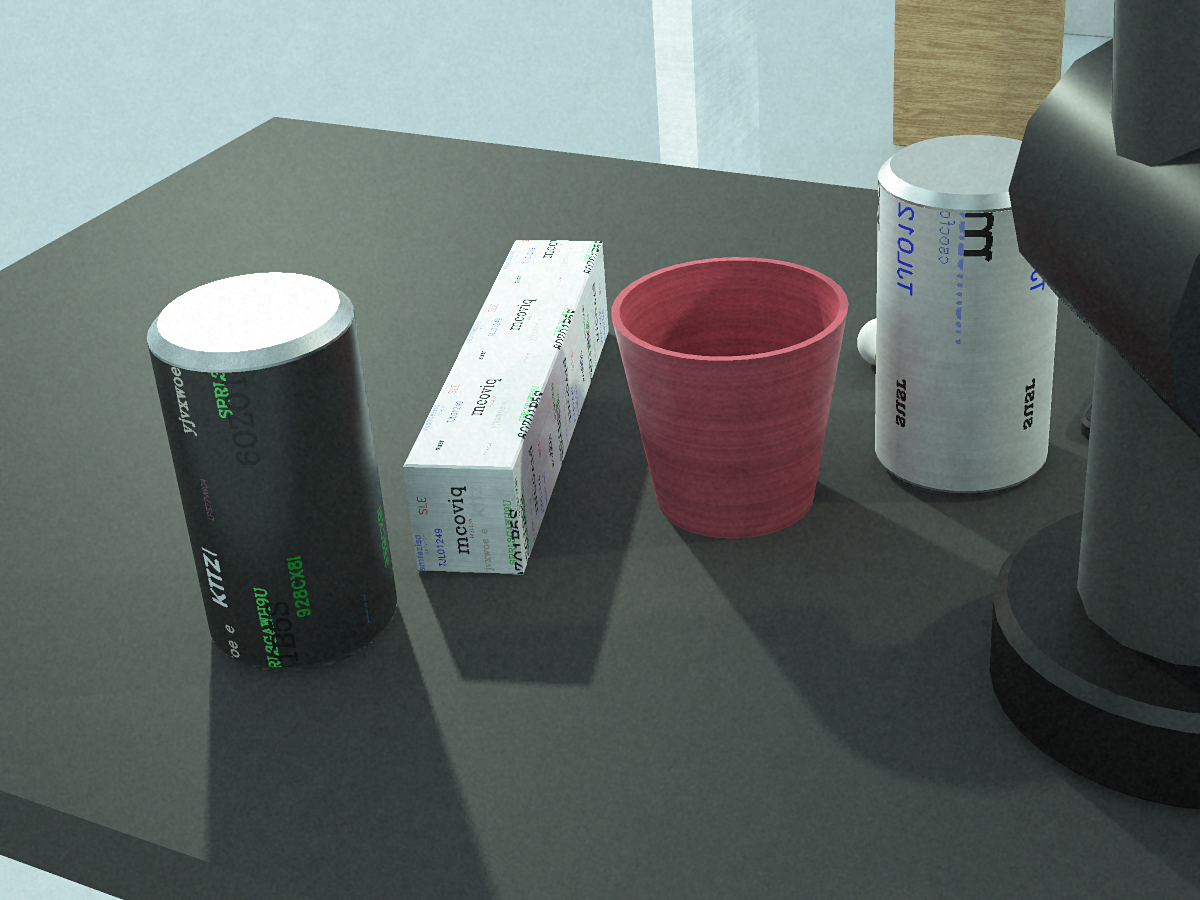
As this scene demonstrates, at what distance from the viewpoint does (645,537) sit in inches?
26.21

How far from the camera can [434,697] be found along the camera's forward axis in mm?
590

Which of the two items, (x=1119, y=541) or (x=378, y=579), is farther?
(x=378, y=579)

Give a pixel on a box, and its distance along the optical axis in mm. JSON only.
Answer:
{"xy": [508, 411], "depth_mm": 662}

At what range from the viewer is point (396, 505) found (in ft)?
2.287

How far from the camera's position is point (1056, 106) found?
509 millimetres

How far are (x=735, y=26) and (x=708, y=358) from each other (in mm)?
1302

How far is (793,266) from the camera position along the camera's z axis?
2.204 ft

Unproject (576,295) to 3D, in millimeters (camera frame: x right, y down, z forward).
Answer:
(-10, -64, 745)

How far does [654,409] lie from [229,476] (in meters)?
0.157

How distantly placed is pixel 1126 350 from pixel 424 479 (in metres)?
0.260

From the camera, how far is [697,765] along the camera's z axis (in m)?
0.552

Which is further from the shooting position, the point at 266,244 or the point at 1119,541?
the point at 266,244

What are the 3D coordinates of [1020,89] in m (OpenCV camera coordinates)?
(0.748, -0.642, 3.183)

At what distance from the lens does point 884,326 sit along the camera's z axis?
2.168 ft

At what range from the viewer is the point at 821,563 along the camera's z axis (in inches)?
25.32

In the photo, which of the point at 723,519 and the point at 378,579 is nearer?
the point at 378,579

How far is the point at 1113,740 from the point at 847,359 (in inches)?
11.47

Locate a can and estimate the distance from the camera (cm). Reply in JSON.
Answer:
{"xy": [276, 468], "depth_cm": 56.4}
